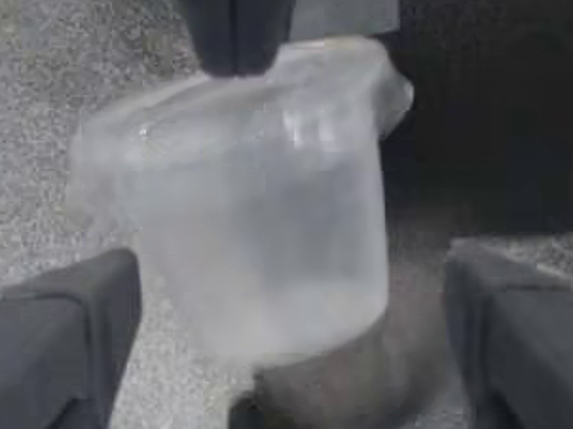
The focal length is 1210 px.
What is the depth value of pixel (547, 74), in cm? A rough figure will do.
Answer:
18 cm
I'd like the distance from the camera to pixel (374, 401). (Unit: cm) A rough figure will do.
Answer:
17 cm
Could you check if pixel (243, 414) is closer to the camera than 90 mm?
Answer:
no
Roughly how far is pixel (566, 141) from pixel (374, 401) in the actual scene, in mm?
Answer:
46 mm
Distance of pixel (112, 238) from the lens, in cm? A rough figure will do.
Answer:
19 cm
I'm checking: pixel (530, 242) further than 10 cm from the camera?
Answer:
yes
